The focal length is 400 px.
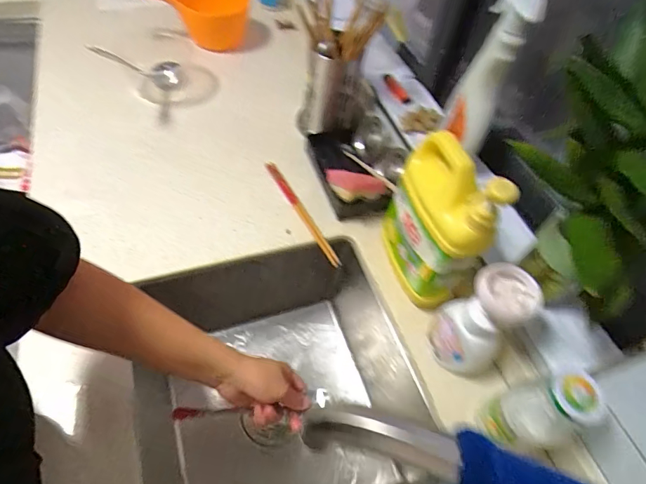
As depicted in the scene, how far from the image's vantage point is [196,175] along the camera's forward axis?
28.06 inches

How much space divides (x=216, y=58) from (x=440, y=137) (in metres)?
0.638

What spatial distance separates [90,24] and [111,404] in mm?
887

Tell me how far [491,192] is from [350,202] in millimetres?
277

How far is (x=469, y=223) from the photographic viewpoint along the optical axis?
43.5 centimetres

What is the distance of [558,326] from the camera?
479 mm

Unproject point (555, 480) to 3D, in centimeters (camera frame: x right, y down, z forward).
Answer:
(11.5, 11.8, 19.5)

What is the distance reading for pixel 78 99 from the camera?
2.570ft

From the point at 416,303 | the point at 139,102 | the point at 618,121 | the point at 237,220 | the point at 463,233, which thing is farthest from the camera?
the point at 139,102

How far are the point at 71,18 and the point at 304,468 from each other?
111.2 centimetres

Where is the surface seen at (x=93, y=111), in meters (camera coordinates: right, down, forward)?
(-0.443, -0.251, 0.762)

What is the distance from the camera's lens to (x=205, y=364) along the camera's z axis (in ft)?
1.379

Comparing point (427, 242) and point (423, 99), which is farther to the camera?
point (423, 99)

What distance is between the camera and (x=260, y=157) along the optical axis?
0.746 metres

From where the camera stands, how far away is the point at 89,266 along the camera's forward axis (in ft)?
1.286

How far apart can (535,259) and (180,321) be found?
0.429m

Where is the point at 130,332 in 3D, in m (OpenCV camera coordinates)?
(-0.198, 0.093, 0.405)

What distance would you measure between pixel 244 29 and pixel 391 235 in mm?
678

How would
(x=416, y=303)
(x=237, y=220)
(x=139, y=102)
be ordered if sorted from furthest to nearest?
(x=139, y=102)
(x=237, y=220)
(x=416, y=303)

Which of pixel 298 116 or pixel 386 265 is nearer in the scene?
pixel 386 265

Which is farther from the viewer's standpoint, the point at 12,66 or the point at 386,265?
the point at 12,66

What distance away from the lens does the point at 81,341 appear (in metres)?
0.398

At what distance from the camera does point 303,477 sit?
2.119 feet
